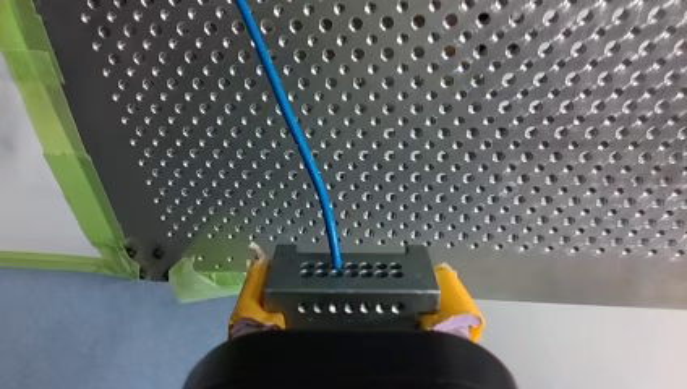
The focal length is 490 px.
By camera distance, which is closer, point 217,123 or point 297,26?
point 297,26

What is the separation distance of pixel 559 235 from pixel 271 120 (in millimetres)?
250

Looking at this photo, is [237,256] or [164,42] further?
[237,256]

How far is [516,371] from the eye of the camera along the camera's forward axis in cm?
52.7

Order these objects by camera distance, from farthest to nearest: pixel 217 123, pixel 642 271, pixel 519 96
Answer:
pixel 642 271
pixel 217 123
pixel 519 96

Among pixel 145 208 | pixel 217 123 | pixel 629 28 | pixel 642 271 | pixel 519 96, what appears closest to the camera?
pixel 629 28

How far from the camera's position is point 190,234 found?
462mm

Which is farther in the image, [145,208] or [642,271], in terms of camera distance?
[145,208]

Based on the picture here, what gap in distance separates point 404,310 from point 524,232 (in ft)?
0.996

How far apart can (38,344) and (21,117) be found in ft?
1.148

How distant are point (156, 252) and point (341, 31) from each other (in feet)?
0.945

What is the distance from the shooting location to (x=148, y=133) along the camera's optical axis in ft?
1.296

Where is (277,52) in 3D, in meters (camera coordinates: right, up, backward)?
(-0.047, 0.107, -0.337)

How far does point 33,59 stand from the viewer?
36.8 cm

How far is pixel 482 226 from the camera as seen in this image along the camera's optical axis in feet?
1.327

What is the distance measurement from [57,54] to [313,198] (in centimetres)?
22.0

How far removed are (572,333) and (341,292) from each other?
424 millimetres

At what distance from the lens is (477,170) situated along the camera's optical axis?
0.373 meters

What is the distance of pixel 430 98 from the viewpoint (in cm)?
34.3

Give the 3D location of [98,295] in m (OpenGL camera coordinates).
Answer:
(-0.290, -0.103, -0.574)

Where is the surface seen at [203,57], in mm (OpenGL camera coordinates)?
(-101, 107, -347)

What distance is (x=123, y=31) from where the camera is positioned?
1.128ft

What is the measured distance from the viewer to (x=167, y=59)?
354 mm
